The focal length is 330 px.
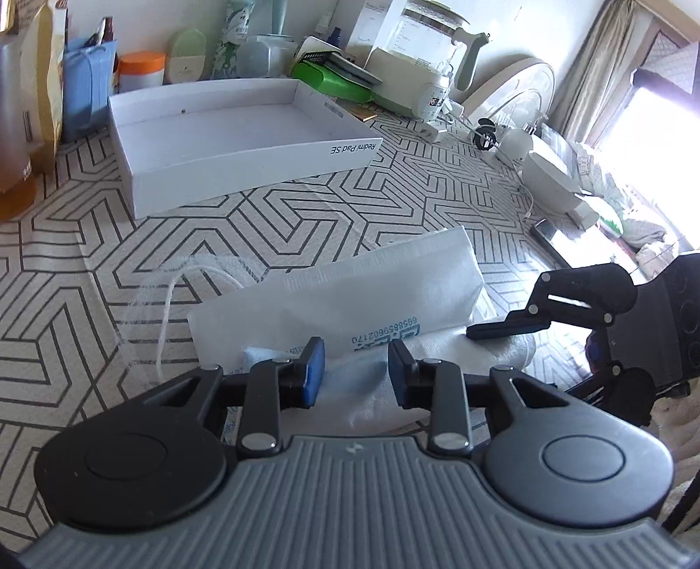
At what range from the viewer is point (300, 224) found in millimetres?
279

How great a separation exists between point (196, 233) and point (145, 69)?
0.296 metres

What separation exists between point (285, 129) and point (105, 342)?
0.325 metres

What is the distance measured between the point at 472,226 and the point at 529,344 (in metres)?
0.198

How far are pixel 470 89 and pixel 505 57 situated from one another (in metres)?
0.307

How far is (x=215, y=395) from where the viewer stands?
0.259ft

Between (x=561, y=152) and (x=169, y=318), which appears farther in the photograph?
(x=561, y=152)

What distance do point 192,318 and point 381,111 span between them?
1.780 feet

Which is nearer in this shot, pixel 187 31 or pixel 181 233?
pixel 181 233

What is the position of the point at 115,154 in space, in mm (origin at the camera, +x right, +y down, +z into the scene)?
(-237, -117, 247)

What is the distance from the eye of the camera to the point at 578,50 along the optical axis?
1.631 metres

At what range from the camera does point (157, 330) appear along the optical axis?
0.561 feet

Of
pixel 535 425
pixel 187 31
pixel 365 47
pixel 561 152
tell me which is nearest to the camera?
pixel 535 425

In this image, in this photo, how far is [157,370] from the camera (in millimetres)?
155

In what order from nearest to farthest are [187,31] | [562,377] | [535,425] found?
[535,425] → [562,377] → [187,31]

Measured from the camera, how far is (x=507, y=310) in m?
0.301

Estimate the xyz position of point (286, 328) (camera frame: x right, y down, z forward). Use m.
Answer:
(-0.034, 0.029, 0.162)

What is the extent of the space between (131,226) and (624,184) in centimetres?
264.1

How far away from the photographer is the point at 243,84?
0.369 metres

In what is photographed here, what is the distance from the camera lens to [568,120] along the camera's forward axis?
2000 millimetres

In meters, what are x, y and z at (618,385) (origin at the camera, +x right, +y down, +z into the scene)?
(0.192, 0.082, 0.166)

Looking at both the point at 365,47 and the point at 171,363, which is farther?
the point at 365,47

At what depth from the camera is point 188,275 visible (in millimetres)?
205
